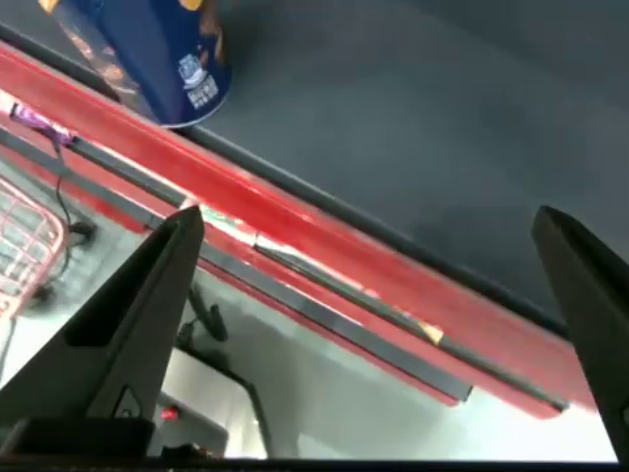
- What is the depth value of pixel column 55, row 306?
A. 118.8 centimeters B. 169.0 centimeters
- A
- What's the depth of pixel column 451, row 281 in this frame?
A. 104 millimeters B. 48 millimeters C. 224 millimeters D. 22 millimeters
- C
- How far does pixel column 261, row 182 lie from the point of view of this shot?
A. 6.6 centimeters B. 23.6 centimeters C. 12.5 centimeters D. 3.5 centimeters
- B
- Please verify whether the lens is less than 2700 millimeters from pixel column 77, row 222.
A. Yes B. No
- A
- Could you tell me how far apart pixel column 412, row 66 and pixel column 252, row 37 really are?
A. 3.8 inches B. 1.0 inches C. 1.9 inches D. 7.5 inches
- A
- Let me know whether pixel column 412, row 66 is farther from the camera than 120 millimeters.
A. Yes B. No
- A
